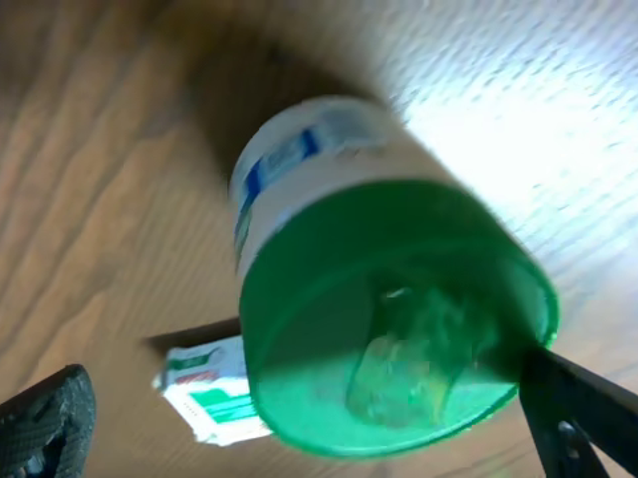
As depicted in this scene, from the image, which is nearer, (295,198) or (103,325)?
(295,198)

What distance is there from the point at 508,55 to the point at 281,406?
12.6 cm

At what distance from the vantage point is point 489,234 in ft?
0.273

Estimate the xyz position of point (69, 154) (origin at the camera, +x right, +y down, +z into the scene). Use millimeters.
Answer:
(-92, -31, 154)

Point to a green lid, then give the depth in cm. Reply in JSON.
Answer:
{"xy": [395, 319], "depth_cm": 8.3}

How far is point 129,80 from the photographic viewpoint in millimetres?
140

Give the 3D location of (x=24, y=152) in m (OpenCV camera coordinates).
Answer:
(-0.109, -0.032, 0.153)

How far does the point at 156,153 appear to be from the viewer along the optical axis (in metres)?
0.155

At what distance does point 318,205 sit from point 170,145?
0.274ft

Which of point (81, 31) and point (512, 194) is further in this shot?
point (512, 194)

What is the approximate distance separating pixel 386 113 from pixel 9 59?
125 millimetres

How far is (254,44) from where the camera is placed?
135 millimetres

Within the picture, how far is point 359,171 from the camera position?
100mm

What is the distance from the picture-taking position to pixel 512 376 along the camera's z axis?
0.311ft

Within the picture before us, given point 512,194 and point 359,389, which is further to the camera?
point 512,194

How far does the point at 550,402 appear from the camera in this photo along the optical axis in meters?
0.088

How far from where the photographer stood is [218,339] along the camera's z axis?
0.211 metres

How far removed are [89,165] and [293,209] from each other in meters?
0.100
